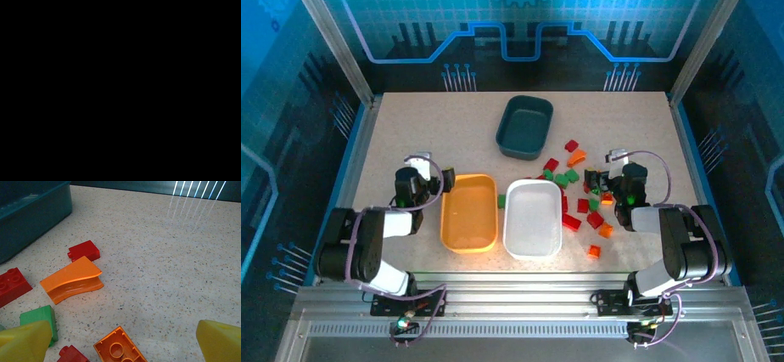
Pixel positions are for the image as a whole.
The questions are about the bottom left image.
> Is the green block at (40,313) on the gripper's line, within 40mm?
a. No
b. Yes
a. No
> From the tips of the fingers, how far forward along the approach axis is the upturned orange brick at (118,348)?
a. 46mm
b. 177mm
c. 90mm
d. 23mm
d. 23mm
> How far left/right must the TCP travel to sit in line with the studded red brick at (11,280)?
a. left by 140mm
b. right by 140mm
a. left by 140mm
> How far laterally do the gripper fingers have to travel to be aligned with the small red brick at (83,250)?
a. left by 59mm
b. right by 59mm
a. left by 59mm
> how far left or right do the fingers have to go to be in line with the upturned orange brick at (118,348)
left by 4mm
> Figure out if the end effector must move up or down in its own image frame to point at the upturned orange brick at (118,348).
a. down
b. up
a. down
